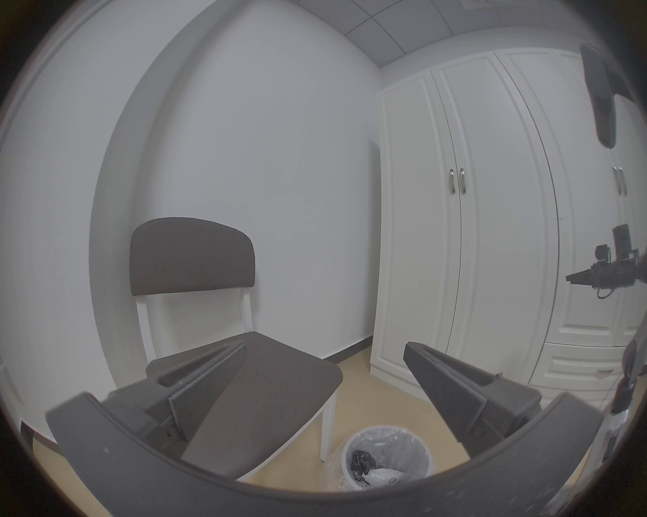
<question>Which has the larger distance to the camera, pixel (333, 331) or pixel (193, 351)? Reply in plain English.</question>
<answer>Comparing pixel (193, 351) and pixel (333, 331), the more distant object is pixel (333, 331).</answer>
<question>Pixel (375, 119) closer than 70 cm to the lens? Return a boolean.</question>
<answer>false</answer>
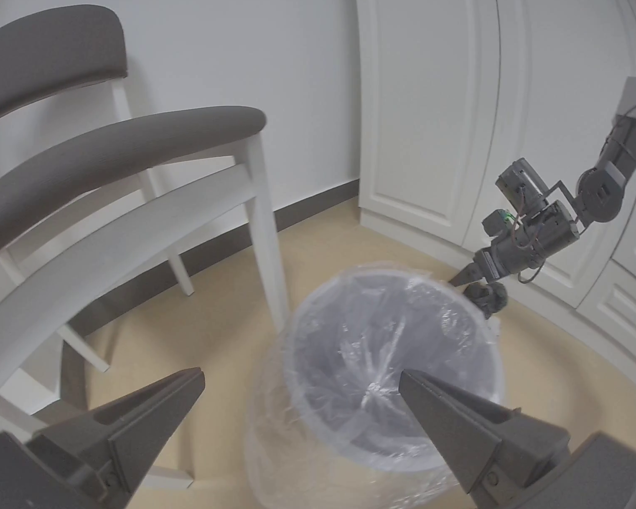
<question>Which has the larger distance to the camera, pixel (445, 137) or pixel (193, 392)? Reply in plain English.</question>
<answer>Comparing pixel (193, 392) and pixel (445, 137), the more distant object is pixel (445, 137).</answer>
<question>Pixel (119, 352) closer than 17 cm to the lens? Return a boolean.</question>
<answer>false</answer>
